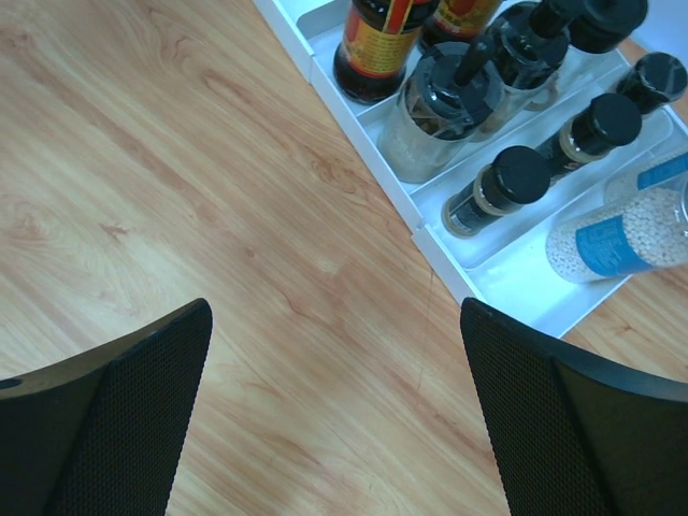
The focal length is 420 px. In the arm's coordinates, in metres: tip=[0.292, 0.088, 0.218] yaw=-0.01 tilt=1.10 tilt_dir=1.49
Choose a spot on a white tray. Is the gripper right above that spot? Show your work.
White tray: at (500, 268)
Where the gripper would land: (302, 336)
Error right in the image ≈ 0.176 m
Error up in the image ≈ 0.062 m
Image right, in the arm's axes = (cos(yaw), sin(yaw)) = (cos(-0.01), sin(-0.01)) = (1.000, -0.010)
Image up, in the arm's axes = (-sin(yaw), cos(yaw)) = (0.010, 1.000)
Move = error right × image right + error up × image up = 0.176 × (1.000, -0.010) + 0.062 × (0.010, 1.000) = (0.177, 0.060) m
Target = tip + move = (0.292, 0.088) + (0.177, 0.060) = (0.469, 0.148) m
Length of the move = √(0.177² + 0.060²) = 0.187 m
Lined up (within 0.02 m)? 0.187 ≥ 0.02, so no
